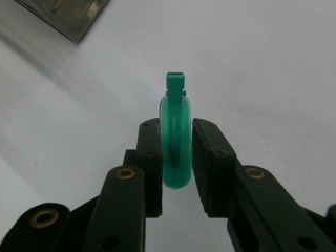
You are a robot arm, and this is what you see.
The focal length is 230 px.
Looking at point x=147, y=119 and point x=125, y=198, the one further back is point x=147, y=119.
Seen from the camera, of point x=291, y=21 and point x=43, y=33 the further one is point x=43, y=33.
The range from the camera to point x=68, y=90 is 16.3 centimeters.
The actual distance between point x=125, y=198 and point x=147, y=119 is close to 9.6 centimeters.
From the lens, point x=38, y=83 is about 16.7 centimeters away.
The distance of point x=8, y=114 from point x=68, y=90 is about 5.2 centimeters.
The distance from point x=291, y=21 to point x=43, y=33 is 17.3 centimeters.
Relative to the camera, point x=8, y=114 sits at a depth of 16.8 centimeters.
